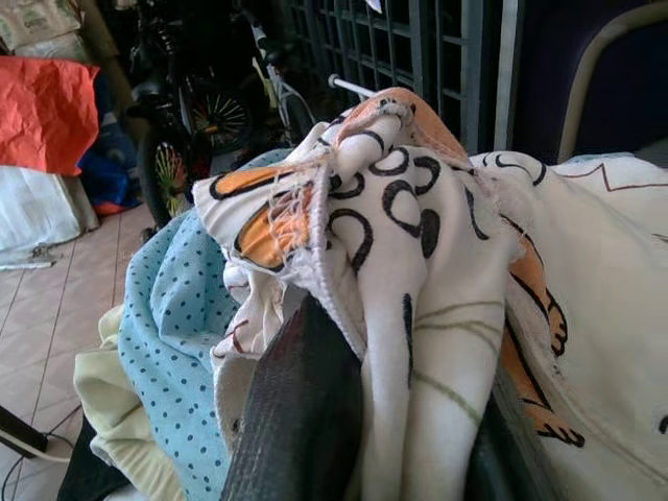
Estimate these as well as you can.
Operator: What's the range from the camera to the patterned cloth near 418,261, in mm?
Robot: ~67 mm
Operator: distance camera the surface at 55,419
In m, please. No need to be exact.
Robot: ~1.07 m
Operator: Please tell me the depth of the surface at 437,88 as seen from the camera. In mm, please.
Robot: ~1091 mm
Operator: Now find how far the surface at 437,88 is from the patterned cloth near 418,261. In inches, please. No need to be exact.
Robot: ~45 in
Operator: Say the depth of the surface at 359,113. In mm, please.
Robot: ~91 mm
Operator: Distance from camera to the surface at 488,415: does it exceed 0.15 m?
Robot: no
